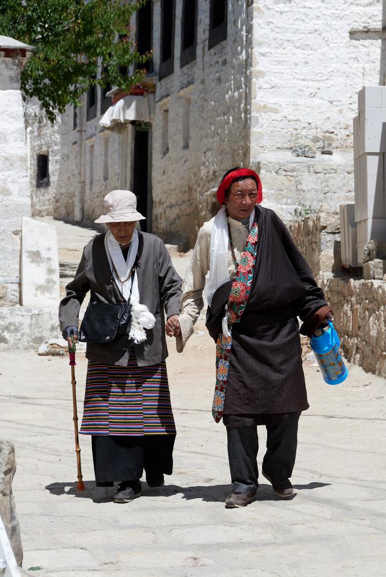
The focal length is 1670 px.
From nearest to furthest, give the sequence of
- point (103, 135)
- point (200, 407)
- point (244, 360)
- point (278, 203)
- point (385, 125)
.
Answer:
point (244, 360)
point (200, 407)
point (385, 125)
point (278, 203)
point (103, 135)

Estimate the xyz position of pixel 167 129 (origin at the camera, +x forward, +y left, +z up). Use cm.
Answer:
(3609, 55, 343)

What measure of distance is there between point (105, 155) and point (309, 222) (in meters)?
26.5

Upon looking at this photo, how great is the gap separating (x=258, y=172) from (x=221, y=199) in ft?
58.9

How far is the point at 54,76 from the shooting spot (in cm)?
2461

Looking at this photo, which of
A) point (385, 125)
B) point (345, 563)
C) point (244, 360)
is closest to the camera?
point (345, 563)

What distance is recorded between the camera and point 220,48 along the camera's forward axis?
28882mm

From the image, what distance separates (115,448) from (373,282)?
269 inches

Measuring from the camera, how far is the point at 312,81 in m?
26.4

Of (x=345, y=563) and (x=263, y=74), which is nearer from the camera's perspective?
(x=345, y=563)

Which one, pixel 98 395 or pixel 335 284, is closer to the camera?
pixel 98 395

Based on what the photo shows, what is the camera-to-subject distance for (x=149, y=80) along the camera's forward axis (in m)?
36.7

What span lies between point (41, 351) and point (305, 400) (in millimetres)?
9143

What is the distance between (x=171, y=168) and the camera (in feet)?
114

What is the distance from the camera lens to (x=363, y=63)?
26.4 metres

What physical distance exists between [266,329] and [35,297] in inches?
388

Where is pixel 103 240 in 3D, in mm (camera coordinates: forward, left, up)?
(8546, 454, 243)

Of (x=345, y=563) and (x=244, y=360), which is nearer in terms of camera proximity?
(x=345, y=563)

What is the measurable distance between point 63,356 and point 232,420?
923 cm

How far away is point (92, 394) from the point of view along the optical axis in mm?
8252

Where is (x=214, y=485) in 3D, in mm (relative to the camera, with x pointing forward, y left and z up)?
(8524, -112, -1005)

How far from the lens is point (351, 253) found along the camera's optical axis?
16.4m

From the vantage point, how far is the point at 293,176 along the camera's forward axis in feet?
85.6
